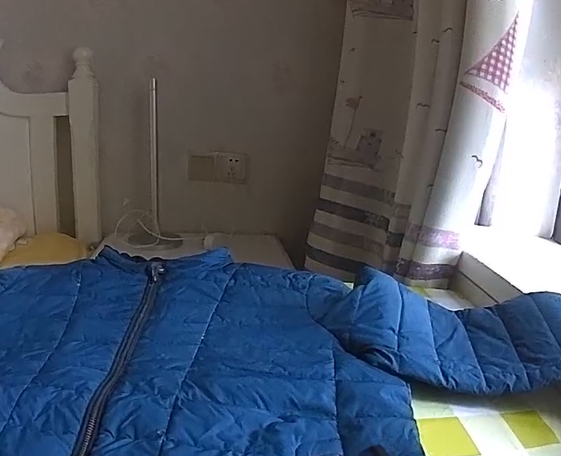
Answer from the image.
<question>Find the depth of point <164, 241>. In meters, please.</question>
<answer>1.240m</answer>
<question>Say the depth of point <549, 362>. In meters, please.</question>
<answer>0.418m</answer>
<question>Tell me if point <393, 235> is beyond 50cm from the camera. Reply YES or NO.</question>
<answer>YES</answer>
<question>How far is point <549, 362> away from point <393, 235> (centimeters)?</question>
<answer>51.6cm</answer>
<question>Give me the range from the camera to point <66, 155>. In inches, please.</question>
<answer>47.9in</answer>
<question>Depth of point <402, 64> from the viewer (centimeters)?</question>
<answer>97.7cm</answer>
